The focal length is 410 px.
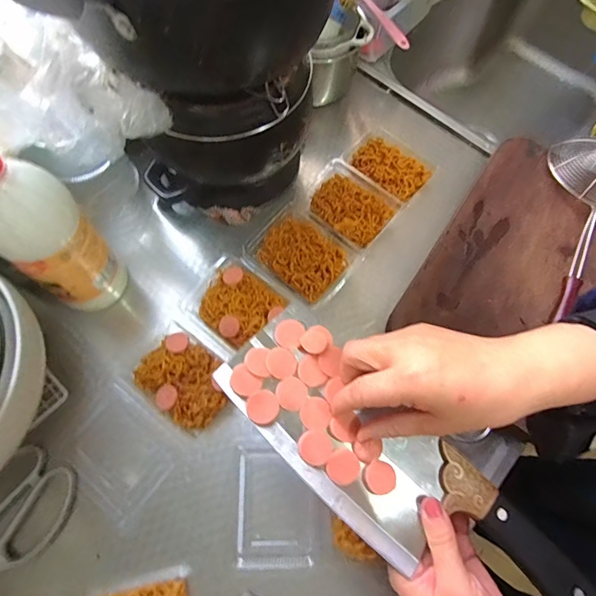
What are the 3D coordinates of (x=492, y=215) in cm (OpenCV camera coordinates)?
(23.9, -10.1, 49.3)

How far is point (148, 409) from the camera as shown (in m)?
0.414

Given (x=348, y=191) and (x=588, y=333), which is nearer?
(x=588, y=333)

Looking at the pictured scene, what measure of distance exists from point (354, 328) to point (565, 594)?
24.28 inches

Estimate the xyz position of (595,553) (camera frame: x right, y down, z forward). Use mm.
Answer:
(288, 247, 381)

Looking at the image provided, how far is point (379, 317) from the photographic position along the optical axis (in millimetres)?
862

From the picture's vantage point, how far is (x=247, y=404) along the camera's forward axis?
0.915 feet

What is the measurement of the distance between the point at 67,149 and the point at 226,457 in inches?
12.78

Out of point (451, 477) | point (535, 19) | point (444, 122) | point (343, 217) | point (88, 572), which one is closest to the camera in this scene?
point (451, 477)

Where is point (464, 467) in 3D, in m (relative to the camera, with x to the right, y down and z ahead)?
(0.118, 0.120, 0.283)

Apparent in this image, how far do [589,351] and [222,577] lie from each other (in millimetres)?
356

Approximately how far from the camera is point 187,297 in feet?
2.296

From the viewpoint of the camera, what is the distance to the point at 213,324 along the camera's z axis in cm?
44.7

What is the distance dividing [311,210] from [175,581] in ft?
1.330

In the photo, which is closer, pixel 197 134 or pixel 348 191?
pixel 197 134

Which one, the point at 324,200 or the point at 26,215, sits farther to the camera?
the point at 324,200

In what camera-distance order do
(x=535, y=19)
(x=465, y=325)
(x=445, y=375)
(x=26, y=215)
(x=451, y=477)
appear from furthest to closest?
(x=535, y=19), (x=465, y=325), (x=26, y=215), (x=451, y=477), (x=445, y=375)

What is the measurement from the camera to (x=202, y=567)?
372 millimetres

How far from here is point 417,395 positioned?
0.741ft

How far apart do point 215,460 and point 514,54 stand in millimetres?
1053

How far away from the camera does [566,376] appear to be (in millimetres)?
229

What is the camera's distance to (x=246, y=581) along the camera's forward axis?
376mm

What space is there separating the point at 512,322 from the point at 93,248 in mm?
443
